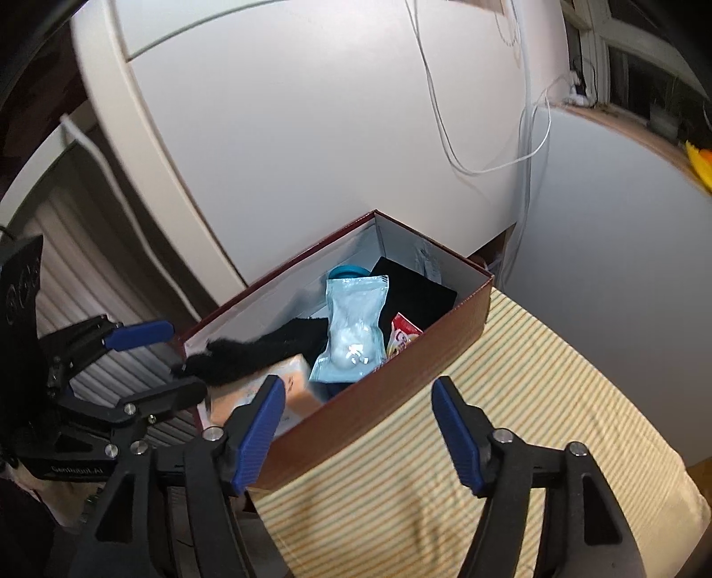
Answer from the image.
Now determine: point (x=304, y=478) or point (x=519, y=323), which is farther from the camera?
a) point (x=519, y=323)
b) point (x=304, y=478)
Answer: a)
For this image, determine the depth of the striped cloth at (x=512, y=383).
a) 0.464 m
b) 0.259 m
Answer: b)
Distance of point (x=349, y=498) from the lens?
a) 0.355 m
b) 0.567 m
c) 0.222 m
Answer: c)
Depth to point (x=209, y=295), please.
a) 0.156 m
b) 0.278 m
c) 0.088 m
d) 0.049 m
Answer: b)
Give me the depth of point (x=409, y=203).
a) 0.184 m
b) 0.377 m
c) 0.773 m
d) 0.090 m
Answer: b)
